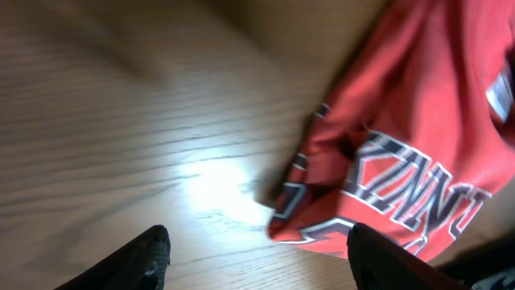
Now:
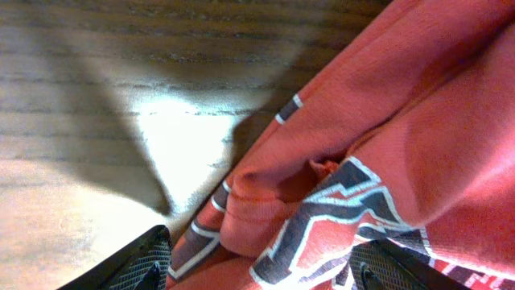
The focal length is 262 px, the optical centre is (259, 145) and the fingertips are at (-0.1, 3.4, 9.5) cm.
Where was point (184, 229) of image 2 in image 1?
[279, 187]
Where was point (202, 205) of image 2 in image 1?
[287, 170]
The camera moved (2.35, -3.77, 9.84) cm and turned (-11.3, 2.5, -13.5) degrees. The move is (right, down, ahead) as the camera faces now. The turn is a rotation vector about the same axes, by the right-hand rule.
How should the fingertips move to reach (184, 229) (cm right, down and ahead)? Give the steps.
Same point in image 1: (279, 187)
Lens distortion: small
Without the rotation = (279, 187) rotated by (11.3, -2.5, 13.5) degrees = (263, 138)
Disparity in y = 138 - 229 = -91 px
Pixels from centre = 138 - 145 = -7 px
Depth = (focal length * move down - pixels from centre * move ahead) / disparity = (262 * (-3.77) - (-7) * 9.84) / (-91) = (-987.74 - (-68.88)) / (-91) = -918.86 / (-91) = 10.1 cm
Right of the camera = (x - centre x) * depth / focal length = (184 - 259) * 10.1 / 262 = -2.9 cm
Down from the camera = (y - centre y) * depth / focal length = (229 - 145) * 10.1 / 262 = 3.2 cm
From the fingertips = (right, down, depth) - fingertips = (-2.9, 3.2, 10.1) - (-0.1, 3.4, 9.5) = (-2.8, -0.2, 0.6) cm
Between the fingers? maybe
